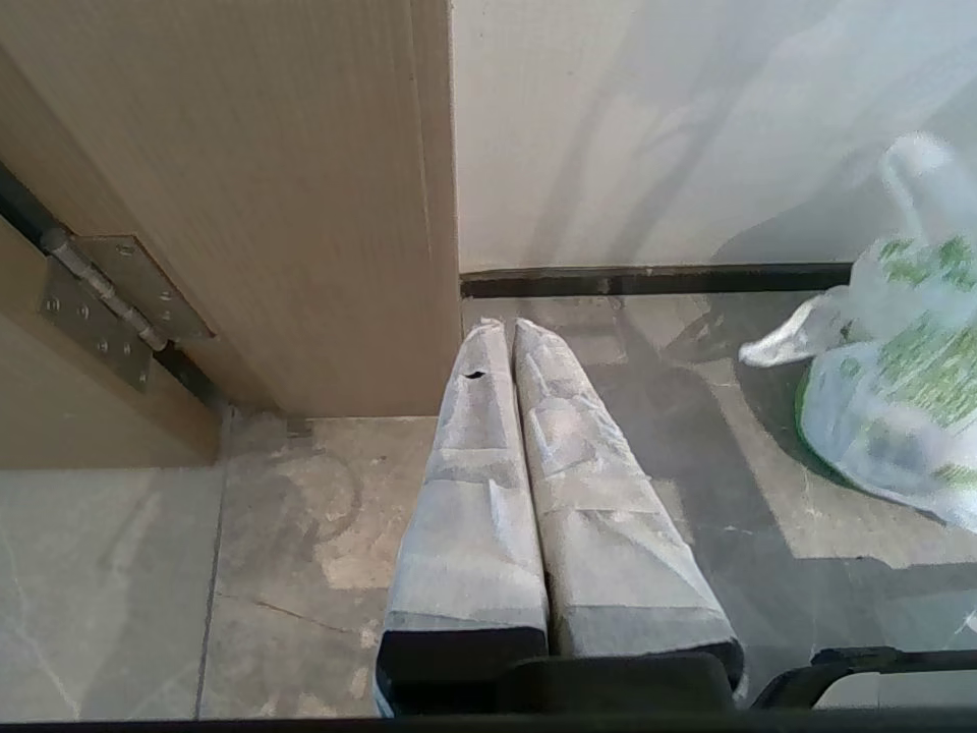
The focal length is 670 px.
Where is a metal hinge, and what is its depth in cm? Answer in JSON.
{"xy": [117, 306], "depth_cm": 50.4}
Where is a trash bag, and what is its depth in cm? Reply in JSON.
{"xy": [950, 344], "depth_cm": 54.9}
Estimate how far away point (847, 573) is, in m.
0.67
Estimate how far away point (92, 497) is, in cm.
69.7
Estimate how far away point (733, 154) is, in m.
0.58
